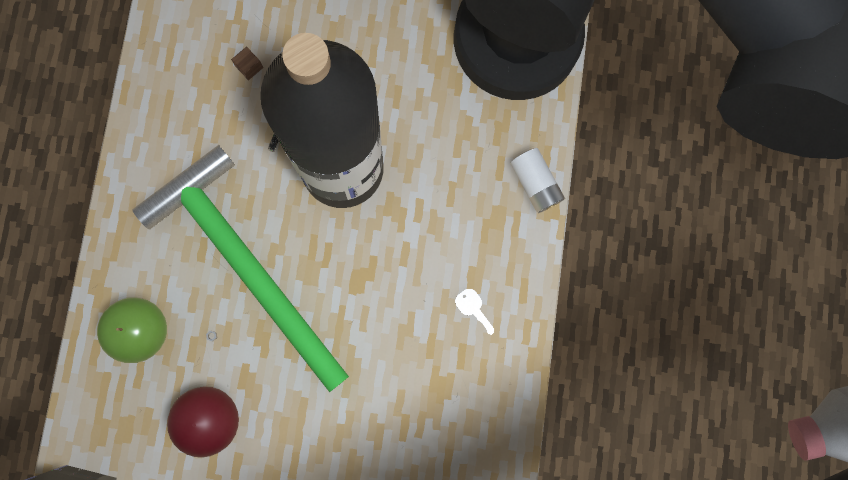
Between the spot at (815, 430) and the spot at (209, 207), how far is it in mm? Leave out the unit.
577
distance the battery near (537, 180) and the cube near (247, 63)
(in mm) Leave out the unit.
329
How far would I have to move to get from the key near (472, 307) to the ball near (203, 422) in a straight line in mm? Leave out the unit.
287
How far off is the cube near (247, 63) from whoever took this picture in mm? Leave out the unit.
788
